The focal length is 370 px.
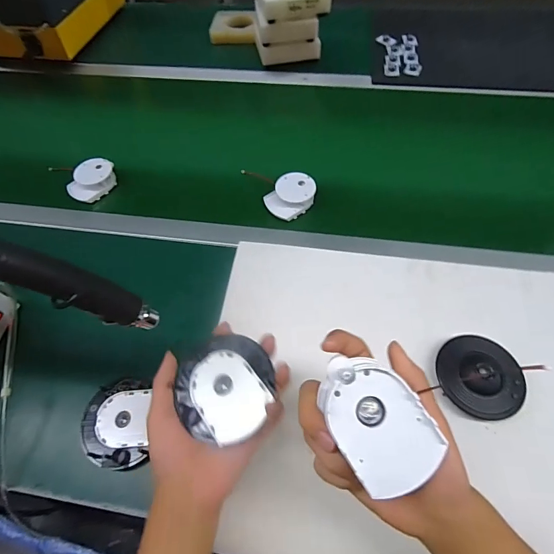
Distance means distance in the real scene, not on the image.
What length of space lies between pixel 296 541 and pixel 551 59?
43.75 inches

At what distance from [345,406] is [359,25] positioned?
0.994 metres

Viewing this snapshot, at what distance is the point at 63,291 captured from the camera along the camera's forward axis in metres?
0.291

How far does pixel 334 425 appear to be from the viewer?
0.249m

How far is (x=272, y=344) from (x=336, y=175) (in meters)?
0.768

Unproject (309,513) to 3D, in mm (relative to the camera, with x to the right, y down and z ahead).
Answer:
(36, 271, 455)

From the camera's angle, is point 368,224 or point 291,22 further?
point 368,224

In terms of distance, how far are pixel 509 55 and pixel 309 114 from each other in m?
0.521

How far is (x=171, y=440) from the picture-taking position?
340 mm

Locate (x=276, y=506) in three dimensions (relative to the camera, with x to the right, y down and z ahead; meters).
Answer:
(-0.002, 0.266, 0.461)

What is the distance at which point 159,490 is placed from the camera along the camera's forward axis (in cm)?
32.9

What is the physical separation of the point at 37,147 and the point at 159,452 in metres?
1.078

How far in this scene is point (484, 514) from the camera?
10.80 inches

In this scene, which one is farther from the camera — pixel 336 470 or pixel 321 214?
pixel 321 214

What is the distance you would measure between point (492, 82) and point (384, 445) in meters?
0.988

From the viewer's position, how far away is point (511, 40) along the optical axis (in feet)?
3.086

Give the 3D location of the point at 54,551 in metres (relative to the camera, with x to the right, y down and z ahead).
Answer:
(-0.307, 0.373, 0.534)

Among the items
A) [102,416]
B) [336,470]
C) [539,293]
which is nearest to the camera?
[336,470]

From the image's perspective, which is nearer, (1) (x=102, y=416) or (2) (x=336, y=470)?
(2) (x=336, y=470)

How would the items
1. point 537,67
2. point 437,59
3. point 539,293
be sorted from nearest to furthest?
point 539,293
point 537,67
point 437,59

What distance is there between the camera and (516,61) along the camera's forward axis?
2.966 feet

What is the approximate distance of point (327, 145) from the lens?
990 millimetres

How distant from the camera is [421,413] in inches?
9.91
